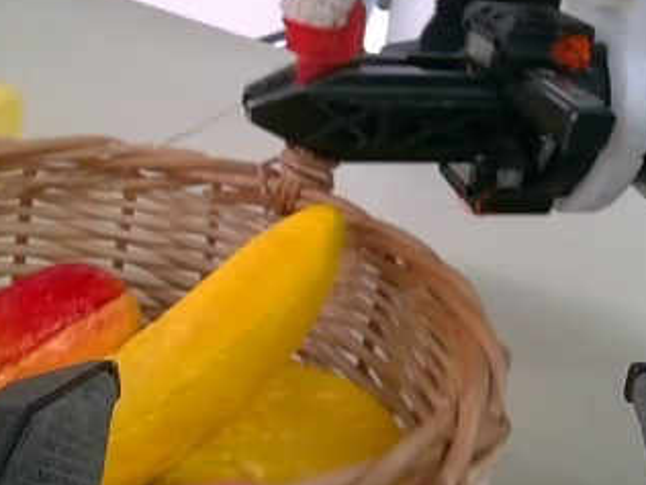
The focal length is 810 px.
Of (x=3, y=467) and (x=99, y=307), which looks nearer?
(x=3, y=467)

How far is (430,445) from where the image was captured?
0.158 meters

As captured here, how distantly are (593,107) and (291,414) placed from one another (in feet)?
0.399

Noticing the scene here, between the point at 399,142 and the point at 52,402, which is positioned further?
the point at 399,142

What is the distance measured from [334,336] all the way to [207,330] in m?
0.063

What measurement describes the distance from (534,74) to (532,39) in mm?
10

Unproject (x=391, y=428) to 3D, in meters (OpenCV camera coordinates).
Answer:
(0.020, 0.056, 0.236)

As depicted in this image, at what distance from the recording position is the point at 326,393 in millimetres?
241

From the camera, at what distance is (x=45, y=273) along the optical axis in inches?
9.96

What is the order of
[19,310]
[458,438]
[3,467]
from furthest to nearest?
[19,310], [458,438], [3,467]

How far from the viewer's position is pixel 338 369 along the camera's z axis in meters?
0.262

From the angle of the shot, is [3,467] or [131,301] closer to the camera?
[3,467]

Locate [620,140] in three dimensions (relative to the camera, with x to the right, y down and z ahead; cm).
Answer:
(8.9, -3.0, 24.7)

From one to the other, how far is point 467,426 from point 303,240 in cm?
7.8

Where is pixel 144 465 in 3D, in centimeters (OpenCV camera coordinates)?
(-4.6, 5.7, 20.0)

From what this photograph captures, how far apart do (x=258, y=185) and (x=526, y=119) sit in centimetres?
8.5

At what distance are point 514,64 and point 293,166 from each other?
0.236 ft

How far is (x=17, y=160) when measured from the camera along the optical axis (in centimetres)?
25.4

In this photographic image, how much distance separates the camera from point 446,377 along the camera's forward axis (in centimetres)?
21.4

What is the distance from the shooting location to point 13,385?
0.090 metres

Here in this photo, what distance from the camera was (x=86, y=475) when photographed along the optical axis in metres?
0.088

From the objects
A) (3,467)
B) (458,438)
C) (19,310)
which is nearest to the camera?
(3,467)

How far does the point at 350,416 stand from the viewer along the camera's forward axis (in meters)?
0.234
